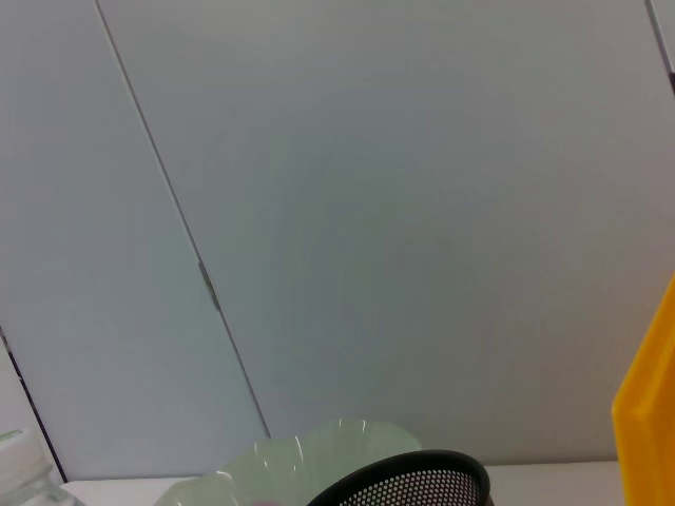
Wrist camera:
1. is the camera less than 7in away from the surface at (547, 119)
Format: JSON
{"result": false}
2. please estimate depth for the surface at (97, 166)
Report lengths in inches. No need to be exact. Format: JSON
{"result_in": 24}
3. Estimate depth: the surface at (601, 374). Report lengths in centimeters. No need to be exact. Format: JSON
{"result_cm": 42}
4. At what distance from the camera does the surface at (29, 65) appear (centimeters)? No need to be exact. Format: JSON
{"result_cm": 62}
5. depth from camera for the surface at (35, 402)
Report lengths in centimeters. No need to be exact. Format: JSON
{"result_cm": 82}
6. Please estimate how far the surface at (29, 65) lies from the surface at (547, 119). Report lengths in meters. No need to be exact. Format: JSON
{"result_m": 0.50}
